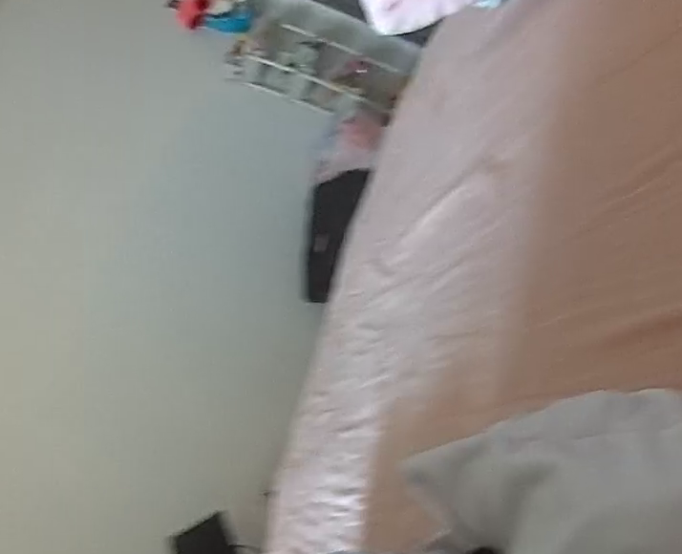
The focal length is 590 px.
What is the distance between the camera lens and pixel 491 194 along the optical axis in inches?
22.42

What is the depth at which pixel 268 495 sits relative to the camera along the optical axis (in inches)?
77.15

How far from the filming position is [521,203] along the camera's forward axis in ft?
1.610

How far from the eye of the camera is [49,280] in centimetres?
205.9

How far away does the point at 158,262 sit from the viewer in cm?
219.5

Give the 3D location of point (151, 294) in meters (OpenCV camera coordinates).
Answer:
(-0.711, 0.036, 2.138)

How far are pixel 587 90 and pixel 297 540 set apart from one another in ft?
2.104

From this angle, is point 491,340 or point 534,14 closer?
point 491,340

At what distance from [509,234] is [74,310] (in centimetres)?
193.1

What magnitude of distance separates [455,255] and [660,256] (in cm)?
32.0

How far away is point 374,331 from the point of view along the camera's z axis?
761 mm

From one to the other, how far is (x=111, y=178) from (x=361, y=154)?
101.1 cm

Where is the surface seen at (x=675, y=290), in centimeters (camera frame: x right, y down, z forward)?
(16.2, 0.1, 25.6)

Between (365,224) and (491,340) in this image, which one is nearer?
(491,340)

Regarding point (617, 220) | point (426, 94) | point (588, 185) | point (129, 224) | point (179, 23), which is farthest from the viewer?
point (179, 23)

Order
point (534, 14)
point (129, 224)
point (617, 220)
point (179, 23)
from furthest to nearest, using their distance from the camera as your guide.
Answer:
point (179, 23) > point (129, 224) > point (534, 14) > point (617, 220)

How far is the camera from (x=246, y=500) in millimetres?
1936

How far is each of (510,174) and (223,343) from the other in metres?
1.734

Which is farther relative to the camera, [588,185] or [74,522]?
[74,522]

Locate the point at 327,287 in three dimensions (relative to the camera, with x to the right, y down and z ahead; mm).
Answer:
(-51, 40, 2200)

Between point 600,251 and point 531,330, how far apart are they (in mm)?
75

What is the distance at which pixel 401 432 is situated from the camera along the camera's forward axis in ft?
1.756

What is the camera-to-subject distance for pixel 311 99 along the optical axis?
262.9cm
